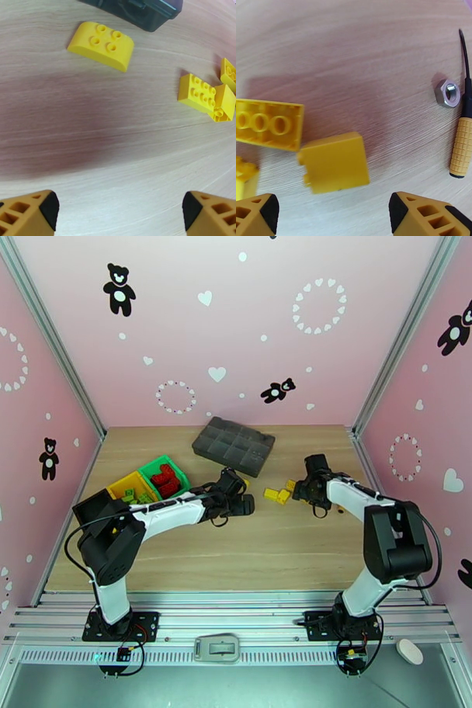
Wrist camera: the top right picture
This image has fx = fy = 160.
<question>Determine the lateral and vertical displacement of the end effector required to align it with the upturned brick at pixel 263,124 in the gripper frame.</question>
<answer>Left 5.1 cm and up 3.2 cm.</answer>
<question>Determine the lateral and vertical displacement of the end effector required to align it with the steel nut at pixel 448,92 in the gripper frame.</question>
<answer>Right 10.4 cm and up 5.5 cm.</answer>
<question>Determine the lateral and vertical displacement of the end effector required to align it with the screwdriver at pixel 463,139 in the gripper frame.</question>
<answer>Right 11.5 cm and up 2.2 cm.</answer>
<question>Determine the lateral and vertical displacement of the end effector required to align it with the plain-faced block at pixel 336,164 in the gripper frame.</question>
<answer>Right 0.0 cm and up 1.7 cm.</answer>
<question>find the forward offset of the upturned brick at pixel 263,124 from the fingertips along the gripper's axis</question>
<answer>Around 4.0 cm.</answer>
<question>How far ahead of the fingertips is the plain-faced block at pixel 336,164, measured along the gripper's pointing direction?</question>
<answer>Around 1.7 cm.</answer>
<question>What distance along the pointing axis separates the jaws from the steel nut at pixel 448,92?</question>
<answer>Around 5.8 cm.</answer>
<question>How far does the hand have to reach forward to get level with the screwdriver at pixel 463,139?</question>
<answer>Around 3.0 cm.</answer>
